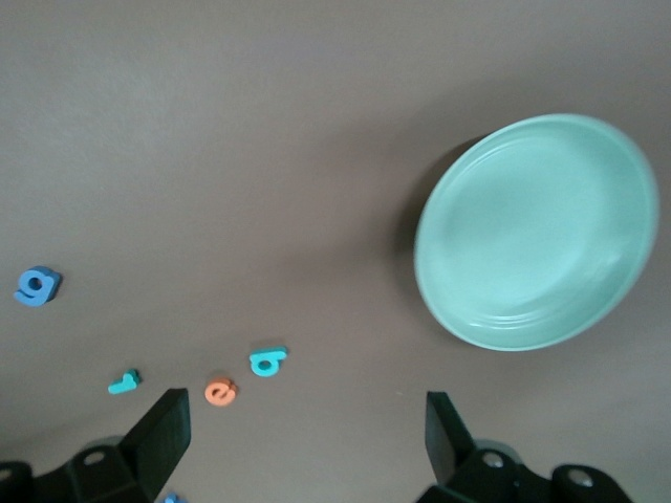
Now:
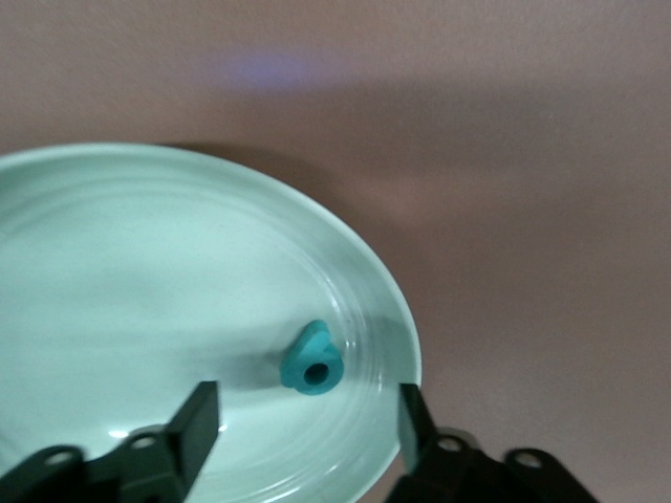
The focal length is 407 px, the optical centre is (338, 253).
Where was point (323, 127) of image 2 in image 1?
[579, 94]
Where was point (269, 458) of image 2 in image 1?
[567, 281]
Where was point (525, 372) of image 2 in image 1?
out of view
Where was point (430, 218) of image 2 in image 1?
[634, 124]
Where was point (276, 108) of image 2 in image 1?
[559, 92]
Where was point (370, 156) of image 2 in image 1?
[602, 101]
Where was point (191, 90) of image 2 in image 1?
[524, 95]
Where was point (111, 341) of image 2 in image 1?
[492, 223]
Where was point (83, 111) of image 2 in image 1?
[483, 116]
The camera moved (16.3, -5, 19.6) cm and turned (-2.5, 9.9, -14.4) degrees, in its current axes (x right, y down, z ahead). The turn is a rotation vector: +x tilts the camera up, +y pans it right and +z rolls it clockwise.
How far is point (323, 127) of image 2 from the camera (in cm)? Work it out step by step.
Same point in image 1: (579, 94)
Lens distortion: small
Without the rotation = (579, 94) rotated by (2.5, -9.9, 14.4) degrees = (526, 141)
Parallax in x = 526 - 323 = 203 px
Pixels from centre = 526 - 338 = 188 px
Depth = (focal length × move right - pixels from centre × move ahead) / parallax = (407 × 16.3 - 188 × 19.6) / 203 = (6634.1 - 3684.8) / 203 = 2949.3 / 203 = 14.5 cm
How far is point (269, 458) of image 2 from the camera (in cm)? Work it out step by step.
Same point in image 1: (567, 281)
Lens distortion: small
Without the rotation = (567, 281) rotated by (2.5, -9.9, 14.4) degrees = (471, 305)
Parallax in x = 471 - 269 = 202 px
Pixels from centre = 471 - 338 = 133 px
Depth = (focal length × move right - pixels from centre × move ahead) / parallax = (407 × 16.3 - 133 × 19.6) / 202 = (6634.1 - 2606.8) / 202 = 4027.3 / 202 = 19.9 cm
